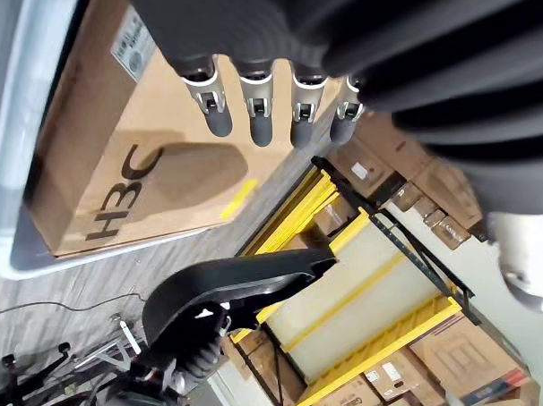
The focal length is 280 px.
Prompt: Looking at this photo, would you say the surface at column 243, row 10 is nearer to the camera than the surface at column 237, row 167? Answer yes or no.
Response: yes

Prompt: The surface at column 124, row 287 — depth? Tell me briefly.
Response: Estimated at 1575 mm.

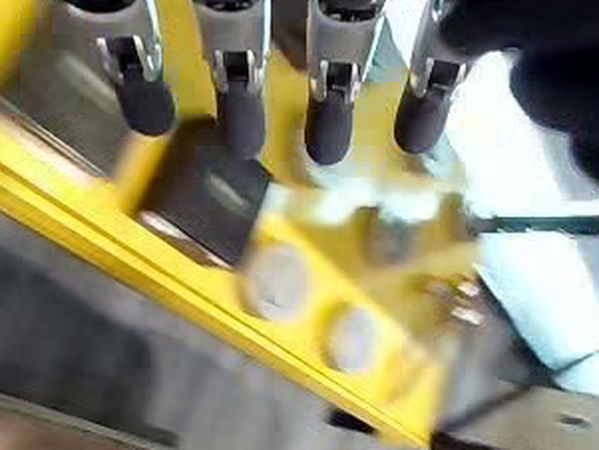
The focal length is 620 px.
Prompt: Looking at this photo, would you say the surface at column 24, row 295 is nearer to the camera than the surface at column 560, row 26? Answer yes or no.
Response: no

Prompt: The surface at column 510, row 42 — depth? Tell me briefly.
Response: Estimated at 68 mm.

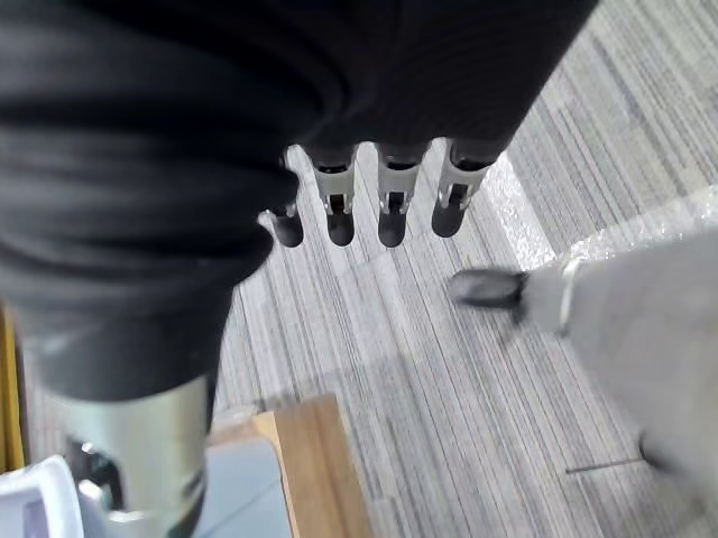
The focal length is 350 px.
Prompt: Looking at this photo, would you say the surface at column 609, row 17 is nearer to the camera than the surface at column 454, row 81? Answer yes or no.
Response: no

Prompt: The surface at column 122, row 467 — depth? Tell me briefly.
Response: Estimated at 101 mm.

